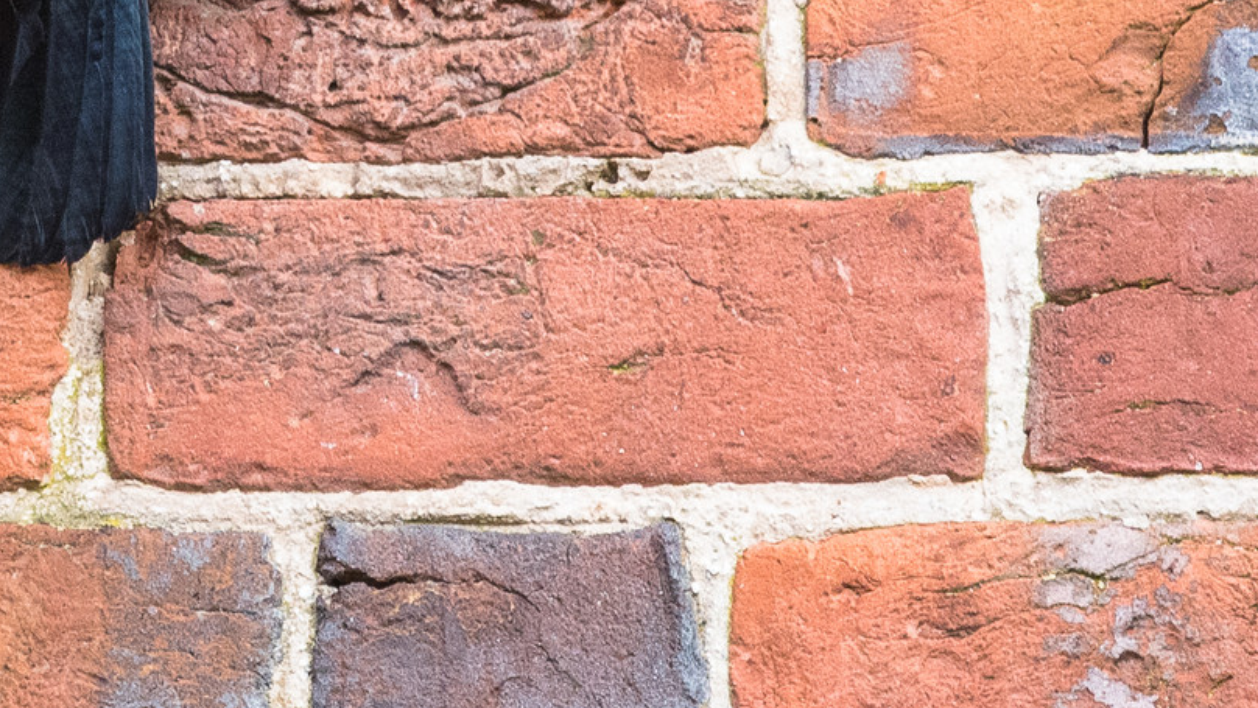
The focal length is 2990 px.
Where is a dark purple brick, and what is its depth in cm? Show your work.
Pixel: (508, 671)
Opposite edges: (316, 658), (704, 679)
Size in the image = √((704 - 316)² + (679 - 658)²) = 389 px
Physical size ≈ 9.6 cm
Depth = focal length × physical size / size in the image = 2990 × 9.6 / 389 = 73.8 cm
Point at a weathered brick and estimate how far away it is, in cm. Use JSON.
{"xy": [1180, 677], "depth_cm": 73.5}
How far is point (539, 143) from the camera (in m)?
0.758
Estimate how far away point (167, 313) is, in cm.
75.3
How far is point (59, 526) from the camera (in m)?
0.749
